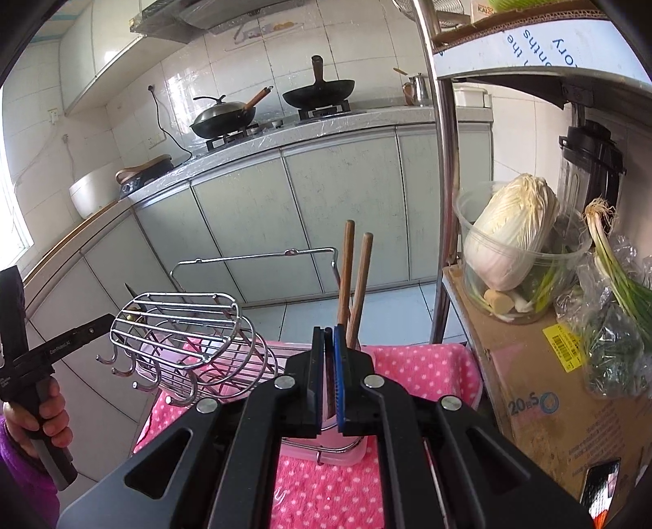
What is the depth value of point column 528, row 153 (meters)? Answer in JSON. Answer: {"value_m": 0.51}
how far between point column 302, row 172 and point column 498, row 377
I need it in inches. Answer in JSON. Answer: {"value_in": 32}
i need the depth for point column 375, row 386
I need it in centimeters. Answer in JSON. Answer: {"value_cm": 8}
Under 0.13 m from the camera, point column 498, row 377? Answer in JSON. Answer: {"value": false}
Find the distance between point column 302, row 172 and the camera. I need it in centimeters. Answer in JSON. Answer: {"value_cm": 83}
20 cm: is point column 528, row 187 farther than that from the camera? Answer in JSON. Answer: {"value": true}
